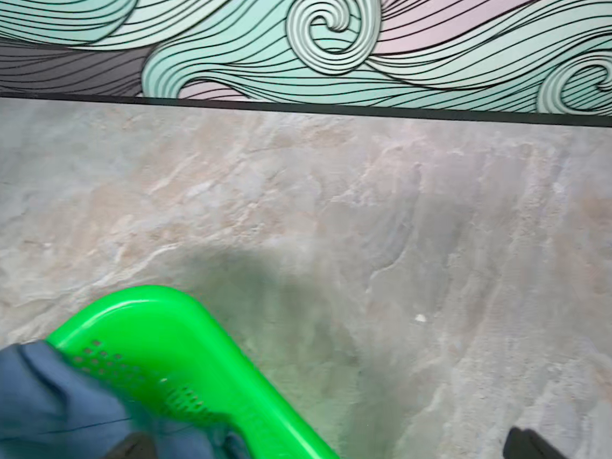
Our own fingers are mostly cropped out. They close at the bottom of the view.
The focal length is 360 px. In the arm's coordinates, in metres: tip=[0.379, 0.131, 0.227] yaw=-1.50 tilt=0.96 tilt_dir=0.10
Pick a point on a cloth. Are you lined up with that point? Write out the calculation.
Cloth: pixel (32, 422)
Spot straight below the gripper: (333, 453)
Error right in the picture ~ -0.177 m
Error up in the picture ~ 0.014 m
Picture right, in the arm's axes = (cos(yaw), sin(yaw)) = (cos(-1.50), sin(-1.50)) = (0.071, -0.997)
Picture up, in the arm's axes = (-sin(yaw), cos(yaw)) = (0.997, 0.071)
Move = error right * picture right + error up * picture up = -0.177 * (0.071, -0.997) + 0.014 * (0.997, 0.071) = (0.001, 0.177) m
Target = tip + move = (0.379, 0.131) + (0.001, 0.177) = (0.380, 0.308) m
Distance to move = sqrt(0.001**2 + 0.177**2) = 0.177 m
Lined up (within 0.02 m)? 0.177 >= 0.02, so no
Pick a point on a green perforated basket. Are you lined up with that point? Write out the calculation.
Green perforated basket: pixel (147, 341)
Spot straight below the gripper: (333, 453)
Error right in the picture ~ -0.140 m
Error up in the picture ~ 0.068 m
Picture right, in the arm's axes = (cos(yaw), sin(yaw)) = (cos(-1.50), sin(-1.50)) = (0.071, -0.997)
Picture up, in the arm's axes = (-sin(yaw), cos(yaw)) = (0.997, 0.071)
Move = error right * picture right + error up * picture up = -0.140 * (0.071, -0.997) + 0.068 * (0.997, 0.071) = (0.058, 0.144) m
Target = tip + move = (0.379, 0.131) + (0.058, 0.144) = (0.437, 0.275) m
Distance to move = sqrt(0.058**2 + 0.144**2) = 0.155 m
Lined up (within 0.02 m)? 0.155 >= 0.02, so no
